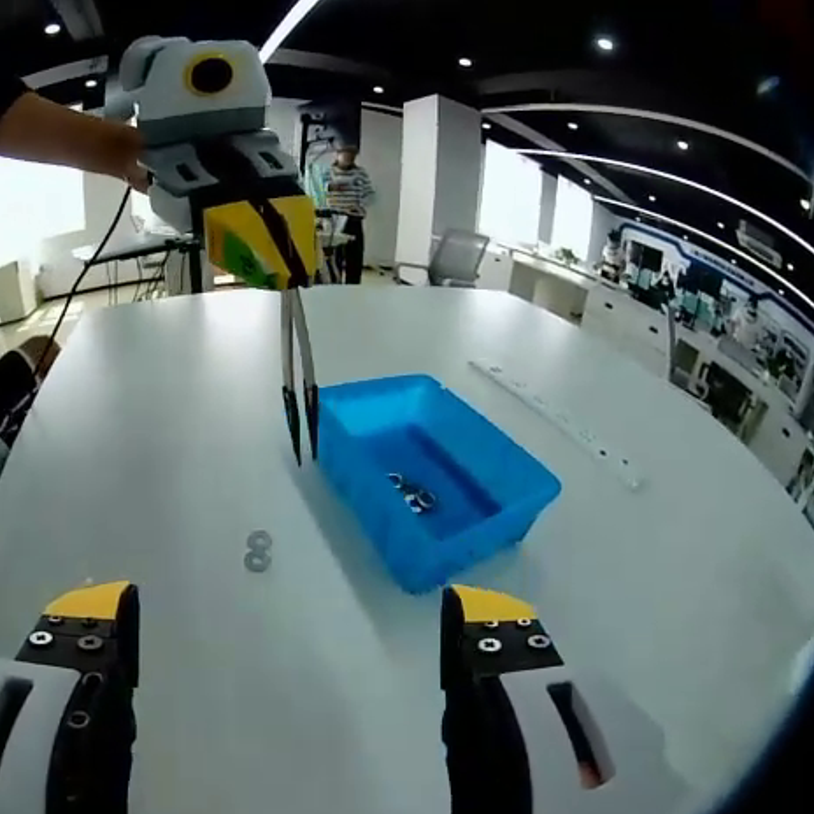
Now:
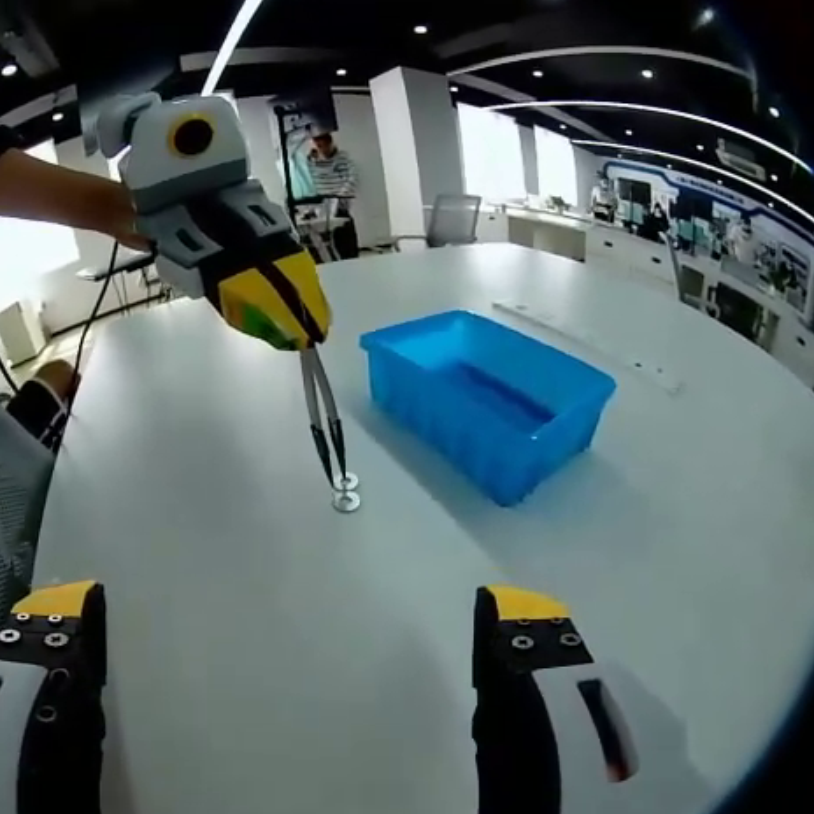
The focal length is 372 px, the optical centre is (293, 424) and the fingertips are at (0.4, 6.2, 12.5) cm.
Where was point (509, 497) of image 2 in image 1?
[417, 586]
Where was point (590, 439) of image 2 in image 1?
[523, 536]
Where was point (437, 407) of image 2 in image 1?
[367, 482]
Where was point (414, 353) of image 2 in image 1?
[360, 417]
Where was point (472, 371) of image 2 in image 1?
[423, 440]
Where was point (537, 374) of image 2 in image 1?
[485, 458]
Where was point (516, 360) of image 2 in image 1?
[468, 438]
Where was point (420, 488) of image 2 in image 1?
[332, 558]
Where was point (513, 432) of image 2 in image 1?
[425, 533]
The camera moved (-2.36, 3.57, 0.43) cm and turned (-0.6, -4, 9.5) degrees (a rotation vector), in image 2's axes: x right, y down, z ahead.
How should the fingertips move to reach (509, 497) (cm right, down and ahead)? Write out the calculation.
In image 1: (417, 586)
Lens distortion: too large to triangulate
Depth ≈ 18.0 cm
Right of the camera ≈ 12.1 cm
Down from the camera ≈ 4.1 cm
From the fingertips = (right, down, depth) − fingertips = (12.1, 4.1, 18.0) − (0.4, 6.2, 12.5) = (11.7, -2.1, 5.5) cm
Would the fingertips close on that exact spot? no
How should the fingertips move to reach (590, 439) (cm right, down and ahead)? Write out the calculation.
In image 1: (523, 536)
Lens distortion: too large to triangulate
Depth ≈ 20.0 cm
Right of the camera ≈ 20.9 cm
Down from the camera ≈ 1.1 cm
From the fingertips = (right, down, depth) − fingertips = (20.9, 1.1, 20.0) − (0.4, 6.2, 12.5) = (20.5, -5.1, 7.5) cm
Would the fingertips close on that exact spot? no
